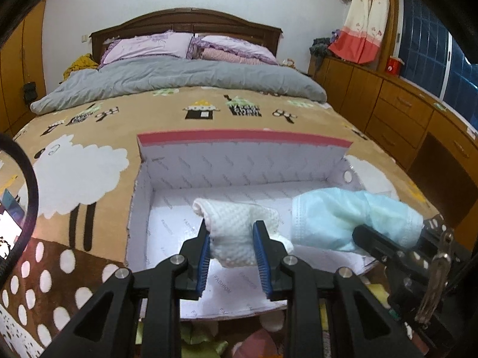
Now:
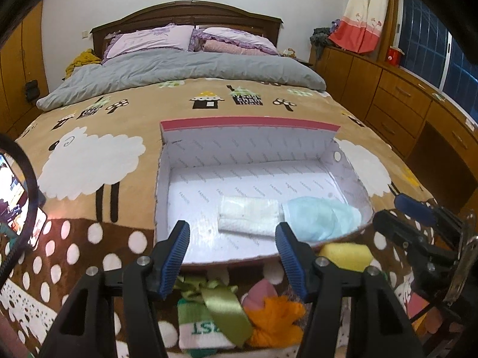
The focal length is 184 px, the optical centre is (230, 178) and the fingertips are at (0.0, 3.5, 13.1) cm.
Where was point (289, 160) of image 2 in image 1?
[292, 181]
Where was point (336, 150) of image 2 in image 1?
[346, 169]
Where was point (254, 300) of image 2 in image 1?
[247, 355]
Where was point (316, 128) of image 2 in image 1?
[326, 144]
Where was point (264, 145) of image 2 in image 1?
[264, 164]
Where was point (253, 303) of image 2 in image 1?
out of view
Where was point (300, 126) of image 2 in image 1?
[306, 141]
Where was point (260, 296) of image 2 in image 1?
[255, 353]
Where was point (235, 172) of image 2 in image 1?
[229, 196]
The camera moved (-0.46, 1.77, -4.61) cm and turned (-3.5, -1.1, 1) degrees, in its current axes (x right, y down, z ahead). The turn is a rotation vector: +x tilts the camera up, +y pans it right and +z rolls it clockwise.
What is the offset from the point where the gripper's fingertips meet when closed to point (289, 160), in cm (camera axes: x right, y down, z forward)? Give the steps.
In image 1: (292, 181)
Lens distortion: small
Without the rotation = (292, 181) rotated by (3.5, 1.1, -1) degrees = (296, 169)
Disparity in y = 169 − 160 = 9 px, too small to triangulate
Depth ≈ 31.5 cm
Right of the camera ≈ 10.4 cm
Down from the camera ≈ -3.1 cm
Offset = (right, down, depth) − fingertips = (10.4, -3.1, 31.5) − (0.0, 3.5, 13.1) = (10.4, -6.6, 18.4) cm
Between the fingers? no
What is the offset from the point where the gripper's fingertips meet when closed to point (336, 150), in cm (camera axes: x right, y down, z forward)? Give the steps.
In image 1: (346, 169)
Lens distortion: too large to triangulate
Depth ≈ 27.5 cm
Right of the camera ≈ 18.0 cm
Down from the camera ≈ -4.7 cm
Offset = (right, down, depth) − fingertips = (18.0, -4.7, 27.5) − (0.0, 3.5, 13.1) = (18.0, -8.2, 14.4) cm
Between the fingers? no
